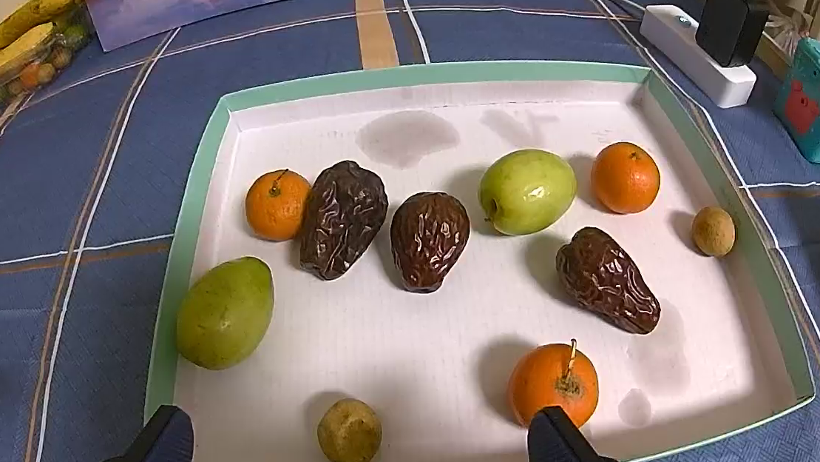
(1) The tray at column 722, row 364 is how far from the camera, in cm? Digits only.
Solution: 16.3
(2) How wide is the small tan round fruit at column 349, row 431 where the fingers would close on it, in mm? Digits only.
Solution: 24
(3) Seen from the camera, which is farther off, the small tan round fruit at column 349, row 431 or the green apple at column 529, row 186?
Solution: green apple
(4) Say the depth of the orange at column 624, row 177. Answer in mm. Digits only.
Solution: 192
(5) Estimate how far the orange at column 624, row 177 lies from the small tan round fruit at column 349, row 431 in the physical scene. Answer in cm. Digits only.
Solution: 17.5
